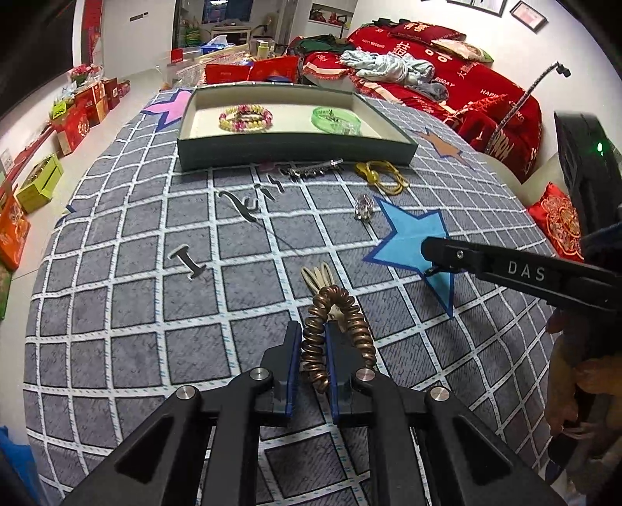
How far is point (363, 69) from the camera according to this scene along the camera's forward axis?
121.9 cm

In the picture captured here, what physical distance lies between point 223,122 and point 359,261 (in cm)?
25.0

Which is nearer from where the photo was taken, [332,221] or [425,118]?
[332,221]

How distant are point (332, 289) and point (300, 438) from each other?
0.086 metres

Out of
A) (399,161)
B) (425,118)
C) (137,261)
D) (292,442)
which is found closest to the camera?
(292,442)

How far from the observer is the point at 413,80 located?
3.884 ft

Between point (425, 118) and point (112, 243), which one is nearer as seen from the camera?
point (112, 243)

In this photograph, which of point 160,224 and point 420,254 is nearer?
point 160,224

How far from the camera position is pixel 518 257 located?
0.258 feet

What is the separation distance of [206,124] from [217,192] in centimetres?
16.2

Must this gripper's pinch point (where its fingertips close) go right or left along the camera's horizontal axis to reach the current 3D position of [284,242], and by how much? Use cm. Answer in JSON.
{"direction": "left", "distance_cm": 2.2}

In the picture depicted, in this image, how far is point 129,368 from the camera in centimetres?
10.3

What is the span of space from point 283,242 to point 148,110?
39.4 cm

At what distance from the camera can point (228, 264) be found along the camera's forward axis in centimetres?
15.8

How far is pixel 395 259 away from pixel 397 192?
9.7 cm

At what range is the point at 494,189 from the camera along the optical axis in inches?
14.10

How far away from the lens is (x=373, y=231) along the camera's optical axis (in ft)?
0.672

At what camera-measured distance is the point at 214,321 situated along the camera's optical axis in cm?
13.4

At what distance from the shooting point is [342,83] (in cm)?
146.1

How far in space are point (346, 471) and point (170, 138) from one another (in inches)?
14.66

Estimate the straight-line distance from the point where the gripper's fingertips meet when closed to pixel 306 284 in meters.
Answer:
0.039

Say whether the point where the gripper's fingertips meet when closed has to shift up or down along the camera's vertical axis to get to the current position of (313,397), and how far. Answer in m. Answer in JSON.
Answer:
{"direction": "down", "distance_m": 0.039}

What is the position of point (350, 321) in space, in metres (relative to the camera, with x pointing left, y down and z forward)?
(-0.020, 0.030, 0.128)

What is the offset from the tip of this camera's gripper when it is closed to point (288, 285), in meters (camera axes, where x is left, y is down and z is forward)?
(0.016, -0.022, 0.028)

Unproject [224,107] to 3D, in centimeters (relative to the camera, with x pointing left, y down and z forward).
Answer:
(14.4, -25.5, 30.4)

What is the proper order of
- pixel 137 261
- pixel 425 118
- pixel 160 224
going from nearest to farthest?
1. pixel 137 261
2. pixel 160 224
3. pixel 425 118

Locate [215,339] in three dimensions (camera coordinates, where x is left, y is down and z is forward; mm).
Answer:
(58, 43, 128)
